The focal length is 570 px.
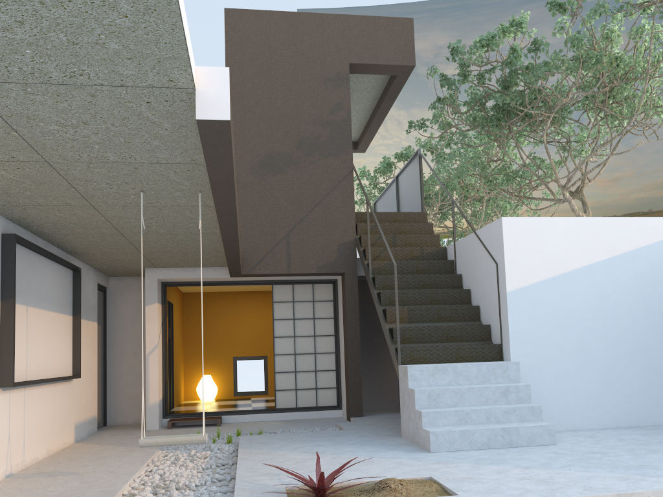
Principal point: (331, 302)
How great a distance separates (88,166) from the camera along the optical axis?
365cm

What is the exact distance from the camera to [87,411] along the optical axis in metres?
7.24

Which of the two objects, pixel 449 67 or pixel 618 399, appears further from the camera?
pixel 449 67

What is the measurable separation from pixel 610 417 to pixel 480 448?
192cm

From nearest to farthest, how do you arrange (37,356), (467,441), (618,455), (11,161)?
(11,161) → (618,455) → (467,441) → (37,356)

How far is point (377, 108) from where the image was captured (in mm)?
9929

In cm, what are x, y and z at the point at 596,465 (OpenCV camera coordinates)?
(193, 119, 415)

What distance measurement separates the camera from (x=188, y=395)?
425 inches

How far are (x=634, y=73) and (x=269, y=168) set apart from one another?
555cm

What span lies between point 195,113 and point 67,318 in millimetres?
4359

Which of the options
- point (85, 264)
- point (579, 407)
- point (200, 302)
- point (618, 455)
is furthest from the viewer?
point (200, 302)

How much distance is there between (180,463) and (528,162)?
41.3 ft

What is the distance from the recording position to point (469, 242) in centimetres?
691

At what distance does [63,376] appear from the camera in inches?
246

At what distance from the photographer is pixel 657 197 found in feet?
59.3

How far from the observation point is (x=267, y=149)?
790cm

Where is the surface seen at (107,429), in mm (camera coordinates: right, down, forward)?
(-3084, 1750, 7880)

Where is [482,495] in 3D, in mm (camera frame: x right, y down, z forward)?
(908, 1158, 3432)

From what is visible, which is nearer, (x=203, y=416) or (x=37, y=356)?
(x=203, y=416)

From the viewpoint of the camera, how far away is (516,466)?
421 centimetres

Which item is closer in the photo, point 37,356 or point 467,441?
point 467,441

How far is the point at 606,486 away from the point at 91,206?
423 cm

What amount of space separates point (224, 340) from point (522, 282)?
6.51 meters
